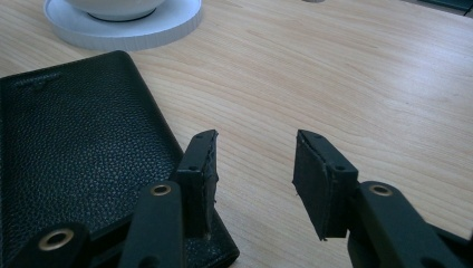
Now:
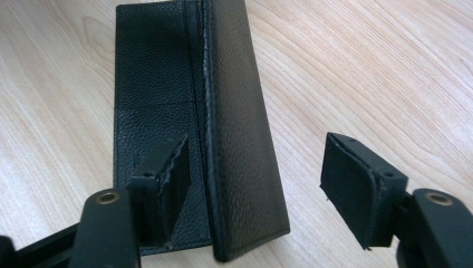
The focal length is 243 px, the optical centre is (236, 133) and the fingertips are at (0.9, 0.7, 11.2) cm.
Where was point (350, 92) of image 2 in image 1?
[272, 106]
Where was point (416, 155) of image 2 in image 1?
[350, 141]
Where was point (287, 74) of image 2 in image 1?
[209, 106]
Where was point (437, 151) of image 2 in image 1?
[364, 132]
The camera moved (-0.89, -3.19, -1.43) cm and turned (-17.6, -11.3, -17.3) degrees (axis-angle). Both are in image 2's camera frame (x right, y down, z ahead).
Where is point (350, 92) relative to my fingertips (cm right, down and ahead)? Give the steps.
Match in image 1: (272, 106)
Lens distortion: small
Corrected for the turn = (272, 106) rotated by (17.6, 11.3, 17.3) degrees = (348, 44)
Disparity in y = 44 - 92 = -48 px
Pixels from centre = 44 - 133 = -89 px
Depth = (focal length · move down - pixels from centre · move ahead) / disparity = (243 · (-3.19) - (-89) · (-1.43)) / (-48) = (-775.17 - 127.27) / (-48) = -902.44 / (-48) = 18.8 cm
Right of the camera = (x - centre x) · depth / focal length = (350 - 236) · 18.8 / 243 = 8.8 cm
Down from the camera = (y - centre y) · depth / focal length = (92 - 133) · 18.8 / 243 = -3.2 cm
Offset = (right, down, depth) - fingertips = (8.8, -3.2, 18.8) - (0.9, 0.7, 11.2) = (7.9, -3.9, 7.6) cm
Between the fingers? no
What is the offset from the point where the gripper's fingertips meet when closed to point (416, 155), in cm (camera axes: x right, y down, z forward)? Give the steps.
Match in image 1: (350, 141)
Lens distortion: small
Corrected for the turn = (350, 141) rotated by (17.6, 11.3, 17.3) degrees = (420, 109)
Disparity in y = 109 - 155 = -46 px
Pixels from centre = 109 - 133 = -24 px
Depth = (focal length · move down - pixels from centre · move ahead) / disparity = (243 · (-3.19) - (-24) · (-1.43)) / (-46) = (-775.17 - 34.32) / (-46) = -809.49 / (-46) = 17.6 cm
Right of the camera ≈ 13.2 cm
Down from the camera ≈ 1.6 cm
Offset = (right, down, depth) - fingertips = (13.2, 1.6, 17.6) - (0.9, 0.7, 11.2) = (12.3, 0.9, 6.4) cm
Between the fingers? no
